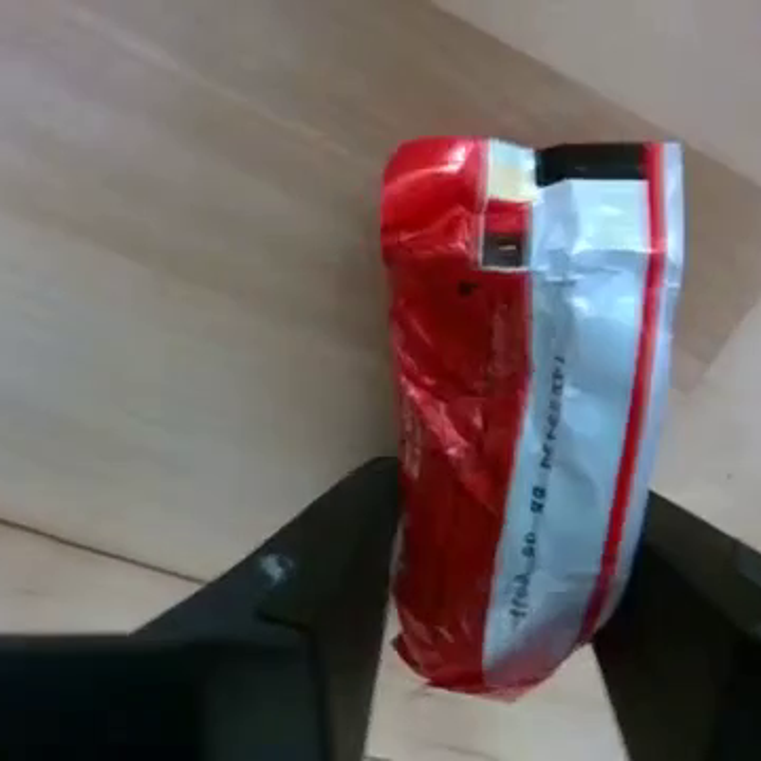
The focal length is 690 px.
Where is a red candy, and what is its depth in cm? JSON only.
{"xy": [527, 402], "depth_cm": 7.2}
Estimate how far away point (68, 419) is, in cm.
9.9
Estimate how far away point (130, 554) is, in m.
0.112
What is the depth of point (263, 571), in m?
0.068
